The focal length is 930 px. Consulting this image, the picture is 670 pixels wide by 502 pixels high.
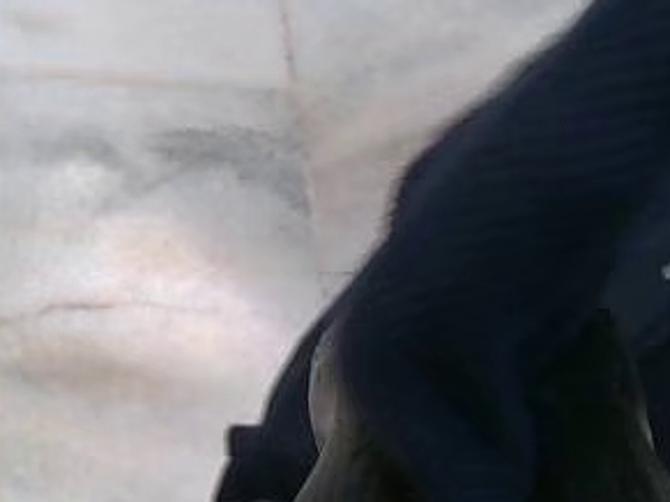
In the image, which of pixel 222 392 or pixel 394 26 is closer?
pixel 222 392

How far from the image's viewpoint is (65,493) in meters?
0.692

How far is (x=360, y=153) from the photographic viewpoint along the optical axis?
84.3 centimetres

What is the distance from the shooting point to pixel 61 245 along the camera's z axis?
78.0cm

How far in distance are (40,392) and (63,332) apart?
0.168ft

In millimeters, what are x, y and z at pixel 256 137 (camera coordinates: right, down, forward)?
(-68, -100, 841)

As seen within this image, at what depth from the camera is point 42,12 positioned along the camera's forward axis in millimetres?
877

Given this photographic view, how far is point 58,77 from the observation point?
0.850 meters

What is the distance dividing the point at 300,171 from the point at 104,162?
6.60 inches

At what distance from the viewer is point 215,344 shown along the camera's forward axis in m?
0.754

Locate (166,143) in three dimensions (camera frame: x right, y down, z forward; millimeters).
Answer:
(-146, -92, 830)

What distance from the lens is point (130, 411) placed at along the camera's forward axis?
28.49 inches

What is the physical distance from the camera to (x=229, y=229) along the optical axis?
0.800 metres

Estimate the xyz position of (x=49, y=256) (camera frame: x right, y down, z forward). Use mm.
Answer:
(-232, 6, 774)

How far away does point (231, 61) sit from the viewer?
34.34 inches

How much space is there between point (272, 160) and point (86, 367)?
24.1 cm

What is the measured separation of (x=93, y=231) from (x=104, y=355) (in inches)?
4.36

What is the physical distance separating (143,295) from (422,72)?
336 mm

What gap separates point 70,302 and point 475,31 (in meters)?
0.458

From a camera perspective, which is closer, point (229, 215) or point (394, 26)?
point (229, 215)
